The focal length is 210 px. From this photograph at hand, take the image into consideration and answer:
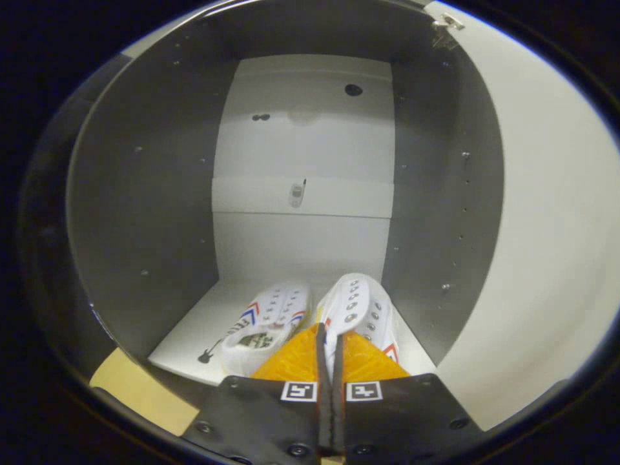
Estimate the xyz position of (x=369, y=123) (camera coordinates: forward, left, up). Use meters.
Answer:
(0.342, -0.106, 0.240)

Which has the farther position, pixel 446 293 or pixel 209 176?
pixel 209 176

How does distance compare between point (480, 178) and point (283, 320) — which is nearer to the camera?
point (480, 178)

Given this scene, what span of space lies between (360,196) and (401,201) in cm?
7.7

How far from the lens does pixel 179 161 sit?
24.2cm

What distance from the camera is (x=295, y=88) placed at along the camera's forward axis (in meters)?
0.327

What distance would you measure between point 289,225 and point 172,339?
0.291 metres

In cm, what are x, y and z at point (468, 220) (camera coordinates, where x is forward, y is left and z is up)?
(15.3, -14.3, 1.4)

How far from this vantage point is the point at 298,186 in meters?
0.368

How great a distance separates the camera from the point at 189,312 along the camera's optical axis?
26.9 centimetres

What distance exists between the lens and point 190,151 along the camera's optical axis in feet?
0.862

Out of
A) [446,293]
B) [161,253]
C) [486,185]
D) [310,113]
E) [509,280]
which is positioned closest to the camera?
[509,280]

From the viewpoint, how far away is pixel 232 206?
0.376m

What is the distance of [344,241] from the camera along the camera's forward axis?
1.276ft

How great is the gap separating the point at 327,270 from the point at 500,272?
320 millimetres

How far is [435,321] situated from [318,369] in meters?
0.175

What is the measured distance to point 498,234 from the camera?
11.3 centimetres

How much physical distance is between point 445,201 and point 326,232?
0.227 m

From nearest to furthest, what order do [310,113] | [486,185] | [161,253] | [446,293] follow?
[486,185], [446,293], [161,253], [310,113]

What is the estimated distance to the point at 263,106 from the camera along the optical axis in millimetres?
335

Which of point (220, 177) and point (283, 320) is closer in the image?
point (283, 320)

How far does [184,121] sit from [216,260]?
0.304 meters

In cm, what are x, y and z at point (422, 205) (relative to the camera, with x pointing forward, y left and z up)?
(25.0, -14.8, 4.3)
